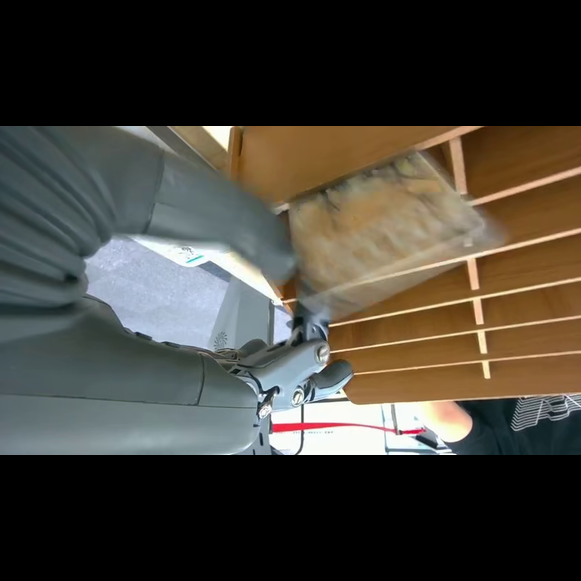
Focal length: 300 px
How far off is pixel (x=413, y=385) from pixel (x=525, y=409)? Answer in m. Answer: 0.680
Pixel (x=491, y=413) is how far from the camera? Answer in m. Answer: 0.695
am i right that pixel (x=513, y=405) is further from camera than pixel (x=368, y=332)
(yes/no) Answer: Yes.
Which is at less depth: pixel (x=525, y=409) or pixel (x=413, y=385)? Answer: pixel (x=413, y=385)
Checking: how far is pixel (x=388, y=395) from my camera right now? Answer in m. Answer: 0.211
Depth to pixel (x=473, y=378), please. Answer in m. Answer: 0.187
